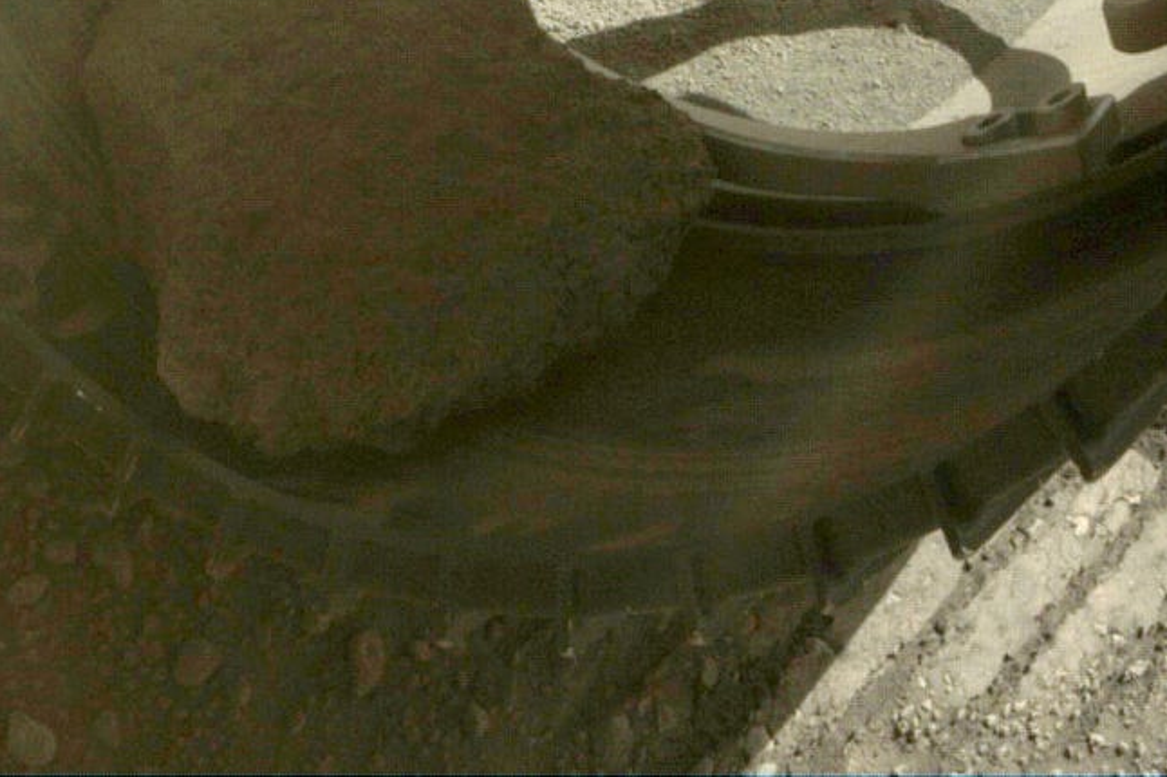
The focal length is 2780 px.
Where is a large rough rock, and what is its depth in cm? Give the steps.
Pixel: (367, 181)
Edge pixels: (85, 67), (653, 290)
Size in the image = sqrt((653 - 85)**2 + (290 - 67)**2) = 610 px
Real size ~ 16.0 cm
Distance = focal length * real size / size in the image = 2780 * 16.0 / 610 = 72.9 cm
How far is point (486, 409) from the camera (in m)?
0.741
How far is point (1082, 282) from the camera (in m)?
0.760
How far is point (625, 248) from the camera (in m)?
0.742
